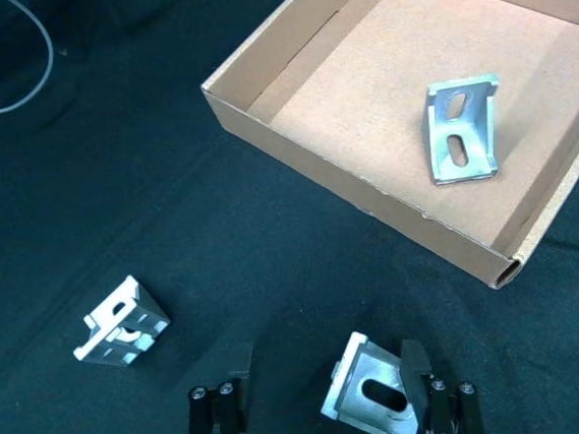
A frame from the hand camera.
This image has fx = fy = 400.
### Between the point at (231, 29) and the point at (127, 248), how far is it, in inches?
7.6

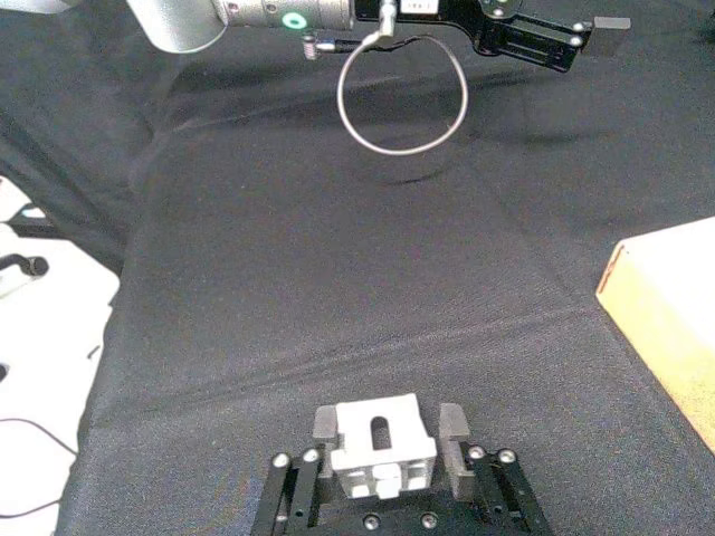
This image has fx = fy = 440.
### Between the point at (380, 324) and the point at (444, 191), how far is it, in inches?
4.5

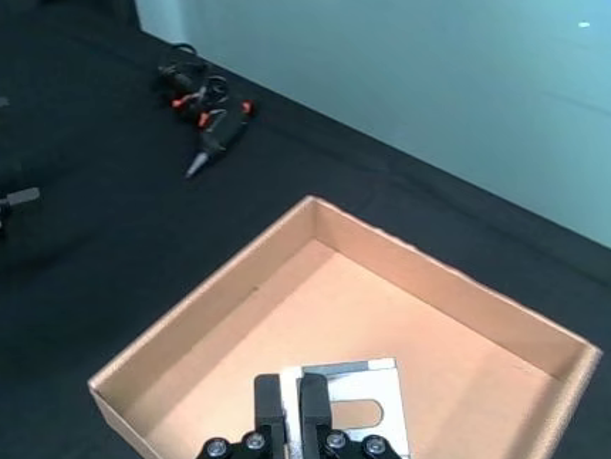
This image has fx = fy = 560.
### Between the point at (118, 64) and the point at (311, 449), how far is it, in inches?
22.9

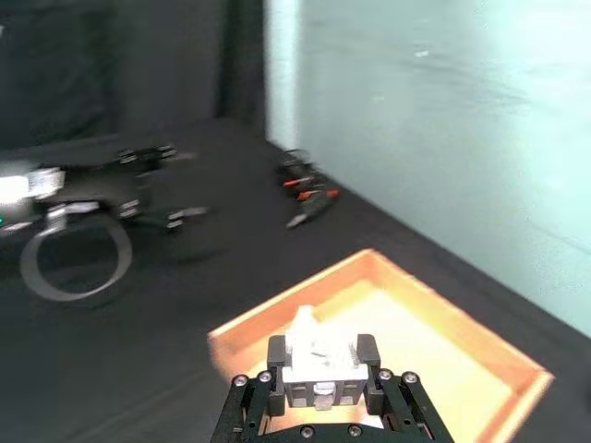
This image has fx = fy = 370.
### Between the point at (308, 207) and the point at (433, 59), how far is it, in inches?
17.3

